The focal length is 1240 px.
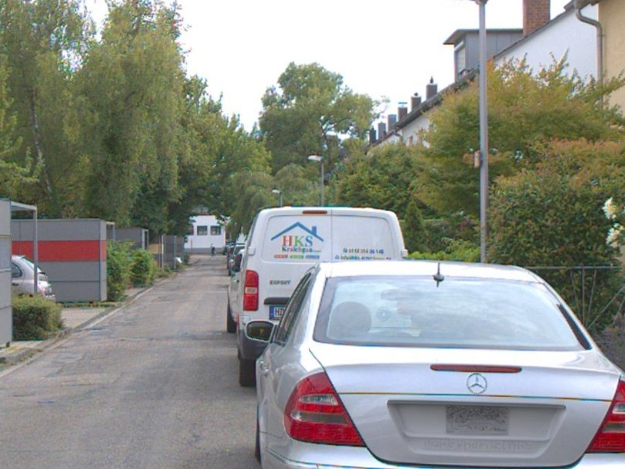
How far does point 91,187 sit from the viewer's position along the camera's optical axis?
166ft

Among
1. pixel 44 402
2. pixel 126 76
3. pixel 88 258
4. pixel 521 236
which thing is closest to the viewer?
pixel 44 402

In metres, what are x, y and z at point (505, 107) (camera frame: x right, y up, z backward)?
(2.83, 1.78, -18.47)

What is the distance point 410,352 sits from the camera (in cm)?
538

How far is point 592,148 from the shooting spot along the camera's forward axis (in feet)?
57.4

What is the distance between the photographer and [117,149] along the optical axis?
50.7 meters

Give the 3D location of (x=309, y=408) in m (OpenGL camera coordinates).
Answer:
(-0.02, -0.71, -5.32)

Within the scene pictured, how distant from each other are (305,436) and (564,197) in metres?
10.3

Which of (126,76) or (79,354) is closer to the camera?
(79,354)

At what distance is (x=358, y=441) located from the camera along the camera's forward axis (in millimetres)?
5245

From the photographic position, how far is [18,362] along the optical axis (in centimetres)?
1786

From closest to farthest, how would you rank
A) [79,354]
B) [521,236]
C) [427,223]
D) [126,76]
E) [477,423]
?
[477,423] < [521,236] < [79,354] < [427,223] < [126,76]

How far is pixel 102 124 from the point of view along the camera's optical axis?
4807cm

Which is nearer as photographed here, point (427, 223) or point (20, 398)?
point (20, 398)

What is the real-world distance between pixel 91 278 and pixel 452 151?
57.4 ft

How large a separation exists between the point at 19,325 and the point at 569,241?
10998mm

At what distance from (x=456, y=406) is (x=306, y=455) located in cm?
67

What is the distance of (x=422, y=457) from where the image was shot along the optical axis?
208 inches

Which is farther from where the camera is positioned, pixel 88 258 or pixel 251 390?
pixel 88 258

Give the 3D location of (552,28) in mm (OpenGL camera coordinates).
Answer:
(6611, 5440, -34794)

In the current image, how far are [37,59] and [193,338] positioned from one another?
28.0 meters

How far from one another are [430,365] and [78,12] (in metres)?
46.6

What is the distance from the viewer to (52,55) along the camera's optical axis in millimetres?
46688
